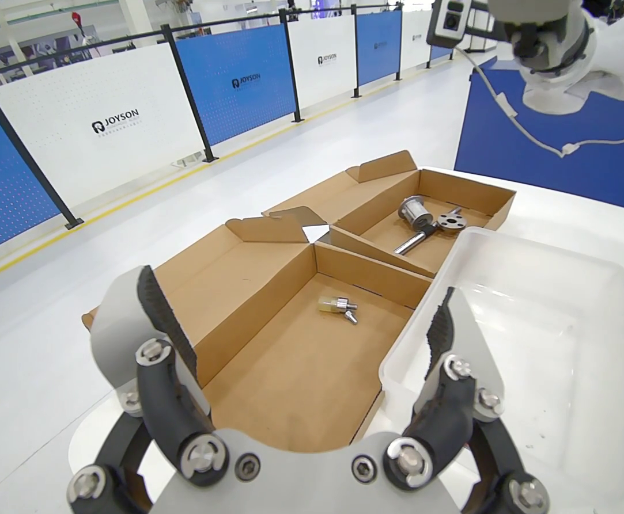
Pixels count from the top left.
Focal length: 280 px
the spot at pixel (258, 68) range from camera - 3.02 m
viewer distance to the spot at pixel (500, 337) - 0.37 m
deeper object, the spot at pixel (292, 263) vs the spot at pixel (267, 82) - the spot at pixel (267, 82)
spatial distance the spot at pixel (304, 193) to the spot at pixel (267, 82) - 3.02 m
the spot at pixel (428, 133) distance to camera - 2.78 m
